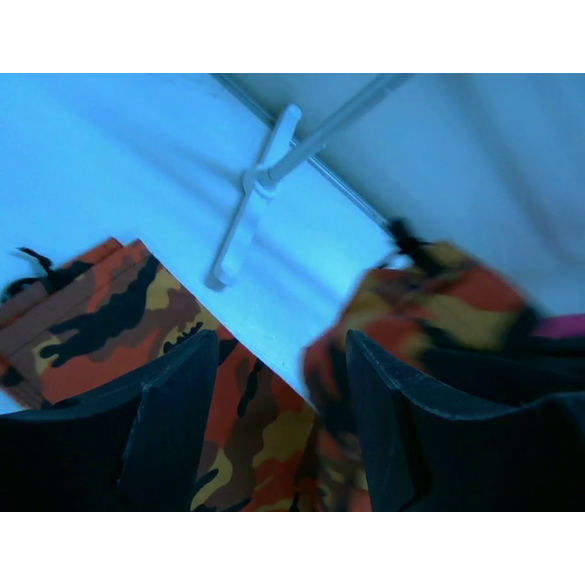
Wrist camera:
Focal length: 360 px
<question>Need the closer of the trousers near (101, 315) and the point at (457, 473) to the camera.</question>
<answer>point at (457, 473)</answer>
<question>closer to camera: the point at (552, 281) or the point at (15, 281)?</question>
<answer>point at (15, 281)</answer>
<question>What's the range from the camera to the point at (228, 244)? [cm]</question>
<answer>50.1</answer>
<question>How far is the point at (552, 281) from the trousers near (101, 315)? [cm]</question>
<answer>92.6</answer>
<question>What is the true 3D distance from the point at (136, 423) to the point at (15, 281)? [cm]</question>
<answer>37.9</answer>
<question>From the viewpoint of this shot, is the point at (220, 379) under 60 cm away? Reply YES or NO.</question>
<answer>YES</answer>
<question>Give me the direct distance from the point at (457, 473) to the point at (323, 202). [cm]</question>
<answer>63.8</answer>
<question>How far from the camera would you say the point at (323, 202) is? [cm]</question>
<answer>66.0</answer>
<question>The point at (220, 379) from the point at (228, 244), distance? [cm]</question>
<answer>18.5</answer>
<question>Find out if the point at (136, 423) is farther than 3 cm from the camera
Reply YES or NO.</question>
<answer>YES</answer>
